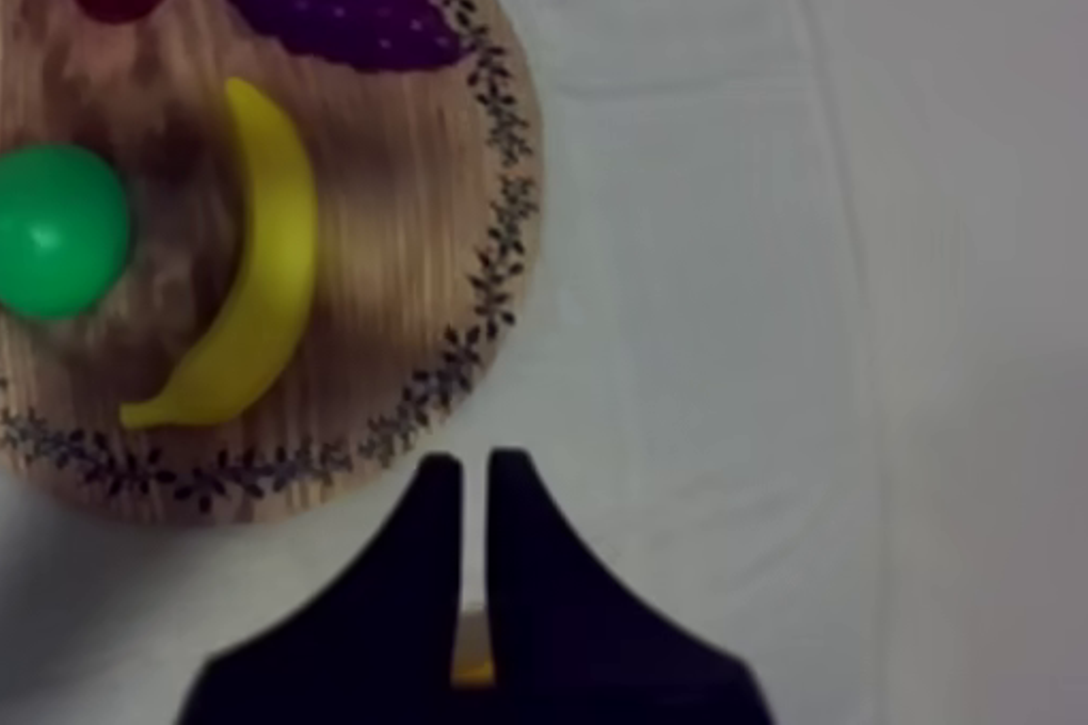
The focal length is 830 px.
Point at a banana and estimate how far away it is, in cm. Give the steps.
Position in the image: (233, 363)
Opposite edges: (194, 424), (292, 125)
Apparent size = √((292 − 194)² + (424 − 125)²) = 315 px
Real size ≈ 12.2 cm
Distance = focal length × real size ÷ apparent size = 830 × 12.2 ÷ 315 = 32.1 cm
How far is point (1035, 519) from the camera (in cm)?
40.9
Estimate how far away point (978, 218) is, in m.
0.415
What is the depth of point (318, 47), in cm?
33.1
